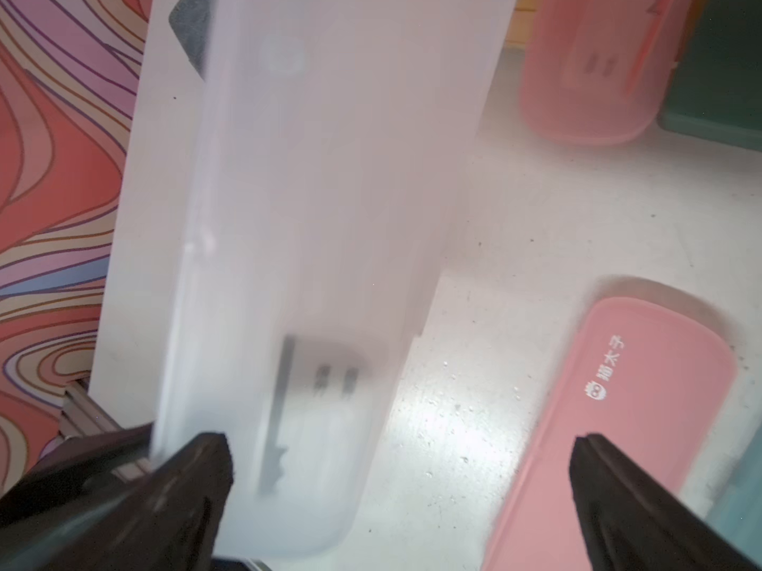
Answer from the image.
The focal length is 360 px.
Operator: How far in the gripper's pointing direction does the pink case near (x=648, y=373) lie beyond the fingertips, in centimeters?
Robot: 9.1
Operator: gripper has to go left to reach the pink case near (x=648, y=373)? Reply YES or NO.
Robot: NO
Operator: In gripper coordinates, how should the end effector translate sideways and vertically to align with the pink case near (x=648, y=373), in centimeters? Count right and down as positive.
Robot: (13.6, 6.0)
